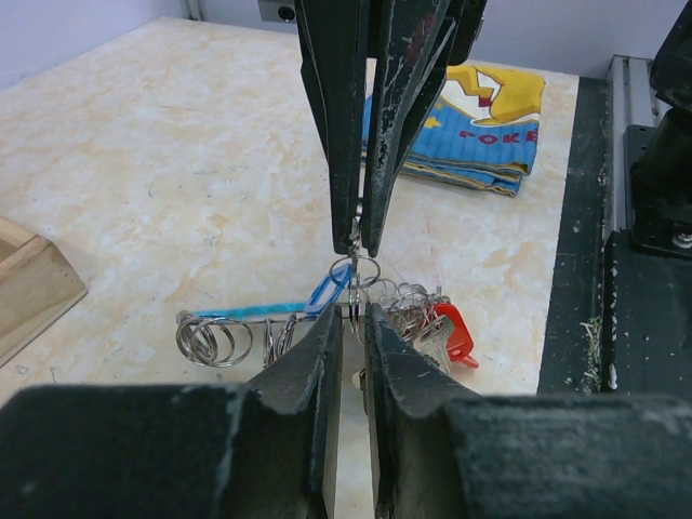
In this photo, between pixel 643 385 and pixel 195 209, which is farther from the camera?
pixel 195 209

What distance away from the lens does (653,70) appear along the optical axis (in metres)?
0.330

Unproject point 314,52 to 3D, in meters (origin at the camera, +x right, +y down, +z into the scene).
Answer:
(-0.009, -0.051, 0.102)

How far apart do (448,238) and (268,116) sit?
27.3cm

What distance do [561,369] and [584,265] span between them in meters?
0.108

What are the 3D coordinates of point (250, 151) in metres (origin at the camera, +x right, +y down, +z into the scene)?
(-0.106, -0.114, 0.443)

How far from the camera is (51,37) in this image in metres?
0.597

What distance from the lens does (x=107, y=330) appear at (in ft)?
0.960

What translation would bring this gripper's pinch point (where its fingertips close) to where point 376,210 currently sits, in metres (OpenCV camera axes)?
(0.006, -0.033, -0.032)

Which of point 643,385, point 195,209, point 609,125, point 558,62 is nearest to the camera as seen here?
point 643,385

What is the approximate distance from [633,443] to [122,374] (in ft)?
0.977

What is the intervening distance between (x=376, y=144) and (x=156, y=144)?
421mm

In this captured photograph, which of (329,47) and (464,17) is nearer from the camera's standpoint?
(329,47)

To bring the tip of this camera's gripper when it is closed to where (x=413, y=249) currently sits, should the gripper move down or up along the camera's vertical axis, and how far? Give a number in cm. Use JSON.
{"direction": "up", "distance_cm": 2.8}

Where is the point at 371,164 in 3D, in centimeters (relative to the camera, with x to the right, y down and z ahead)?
(0.5, -2.5, 11.2)

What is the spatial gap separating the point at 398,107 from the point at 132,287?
0.284 m

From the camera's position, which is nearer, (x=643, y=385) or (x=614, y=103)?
(x=643, y=385)

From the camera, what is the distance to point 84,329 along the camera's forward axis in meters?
0.294

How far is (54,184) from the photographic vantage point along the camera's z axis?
411 millimetres

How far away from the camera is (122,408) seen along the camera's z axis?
0.033 metres

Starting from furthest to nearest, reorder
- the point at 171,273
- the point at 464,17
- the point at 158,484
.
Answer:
the point at 171,273 → the point at 464,17 → the point at 158,484

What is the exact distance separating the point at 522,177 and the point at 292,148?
234mm

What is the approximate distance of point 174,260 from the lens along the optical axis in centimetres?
33.8

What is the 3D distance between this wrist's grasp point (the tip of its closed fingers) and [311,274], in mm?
180

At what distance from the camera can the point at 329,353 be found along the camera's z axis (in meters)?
0.100

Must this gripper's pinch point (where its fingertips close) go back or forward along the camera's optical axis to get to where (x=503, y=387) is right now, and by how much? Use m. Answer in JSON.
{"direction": "forward", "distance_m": 0.111}

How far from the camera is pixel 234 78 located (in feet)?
1.867
